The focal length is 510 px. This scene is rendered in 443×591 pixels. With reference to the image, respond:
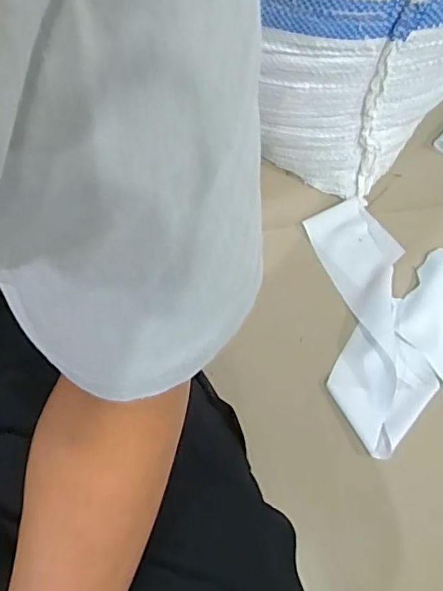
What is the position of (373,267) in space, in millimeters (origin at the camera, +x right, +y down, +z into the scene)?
(148, -31, 532)

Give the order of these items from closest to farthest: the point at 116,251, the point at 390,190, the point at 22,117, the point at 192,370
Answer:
the point at 22,117 → the point at 116,251 → the point at 192,370 → the point at 390,190

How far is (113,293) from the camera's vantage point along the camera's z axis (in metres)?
0.171

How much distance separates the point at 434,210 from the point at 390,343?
0.158 meters

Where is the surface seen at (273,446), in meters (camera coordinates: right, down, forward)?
(0.042, 0.129, 0.475)

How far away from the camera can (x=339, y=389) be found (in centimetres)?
49.6

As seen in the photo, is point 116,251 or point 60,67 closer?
point 60,67

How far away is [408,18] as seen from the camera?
1.260 ft

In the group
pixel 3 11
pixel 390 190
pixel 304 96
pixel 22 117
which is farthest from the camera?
pixel 390 190

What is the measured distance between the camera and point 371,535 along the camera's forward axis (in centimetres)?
47.0

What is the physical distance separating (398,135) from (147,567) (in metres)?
0.441

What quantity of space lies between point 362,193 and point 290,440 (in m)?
0.259

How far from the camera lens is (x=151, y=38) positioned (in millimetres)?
89

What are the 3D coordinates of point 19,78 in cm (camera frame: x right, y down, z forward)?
(-3.3, -3.6, 7.7)

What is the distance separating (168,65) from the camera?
96mm

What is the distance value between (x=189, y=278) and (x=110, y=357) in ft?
0.164

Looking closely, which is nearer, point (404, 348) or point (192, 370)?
point (192, 370)

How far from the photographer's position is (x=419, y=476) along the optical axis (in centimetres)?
48.4

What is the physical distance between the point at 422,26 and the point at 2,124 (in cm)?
41.0

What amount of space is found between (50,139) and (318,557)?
45.2 cm

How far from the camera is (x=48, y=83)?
0.297ft

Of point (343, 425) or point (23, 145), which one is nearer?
point (23, 145)

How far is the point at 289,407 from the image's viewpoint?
0.489m
